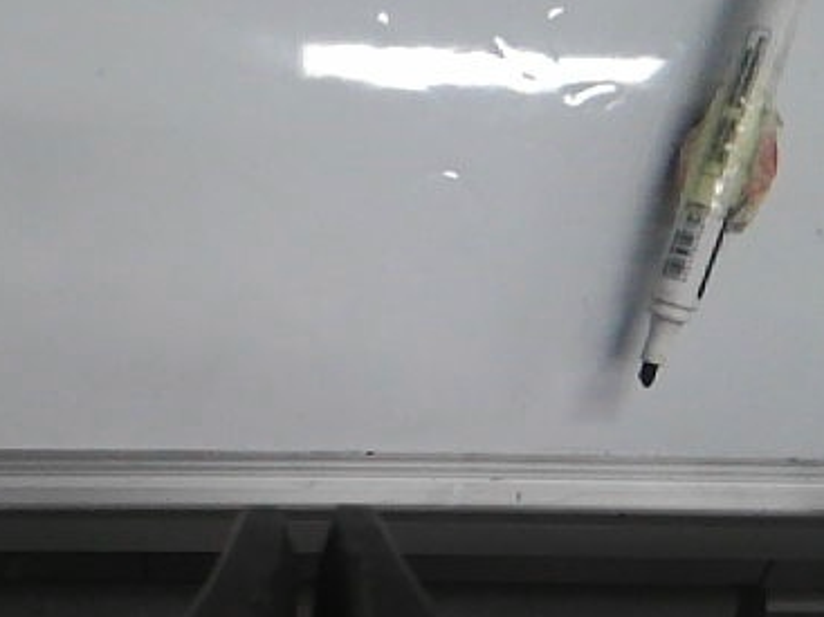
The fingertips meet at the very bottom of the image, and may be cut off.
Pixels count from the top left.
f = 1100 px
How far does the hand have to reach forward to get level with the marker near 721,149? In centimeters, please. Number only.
21.3
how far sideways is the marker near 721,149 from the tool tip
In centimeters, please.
12.1 to the right
